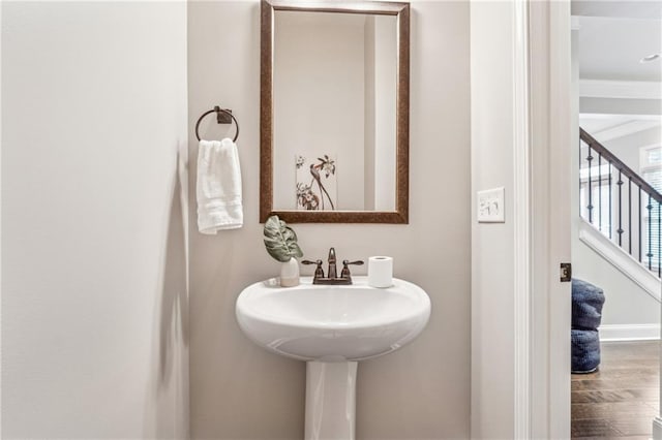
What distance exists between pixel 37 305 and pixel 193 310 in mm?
925

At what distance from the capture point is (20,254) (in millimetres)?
578

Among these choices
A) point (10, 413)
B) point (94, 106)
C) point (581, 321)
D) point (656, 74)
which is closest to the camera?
point (10, 413)

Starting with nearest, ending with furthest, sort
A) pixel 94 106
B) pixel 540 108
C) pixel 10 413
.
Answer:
pixel 10 413
pixel 94 106
pixel 540 108

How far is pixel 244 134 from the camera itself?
1.54m

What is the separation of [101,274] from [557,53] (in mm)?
1369

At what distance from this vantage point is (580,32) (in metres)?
3.01

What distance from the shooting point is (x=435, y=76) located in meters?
1.59

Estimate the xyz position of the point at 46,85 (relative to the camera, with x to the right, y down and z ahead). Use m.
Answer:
(-0.46, -0.22, 0.64)

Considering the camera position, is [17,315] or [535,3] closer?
[17,315]

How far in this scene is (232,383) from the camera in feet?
5.02

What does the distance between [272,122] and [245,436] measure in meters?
1.22

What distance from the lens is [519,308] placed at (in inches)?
48.0

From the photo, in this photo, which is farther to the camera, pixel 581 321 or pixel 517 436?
pixel 581 321

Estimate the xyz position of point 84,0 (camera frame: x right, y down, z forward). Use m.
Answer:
(-0.48, -0.43, 0.77)

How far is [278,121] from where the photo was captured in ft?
5.09

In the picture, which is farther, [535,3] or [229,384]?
[229,384]

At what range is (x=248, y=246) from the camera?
5.02ft

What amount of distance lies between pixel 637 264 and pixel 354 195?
2.98 metres

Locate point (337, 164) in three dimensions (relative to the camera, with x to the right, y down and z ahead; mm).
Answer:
(27, -221, 1584)

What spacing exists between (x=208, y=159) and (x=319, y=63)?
0.59m

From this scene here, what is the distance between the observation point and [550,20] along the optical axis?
3.96 ft

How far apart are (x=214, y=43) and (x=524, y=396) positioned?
162cm
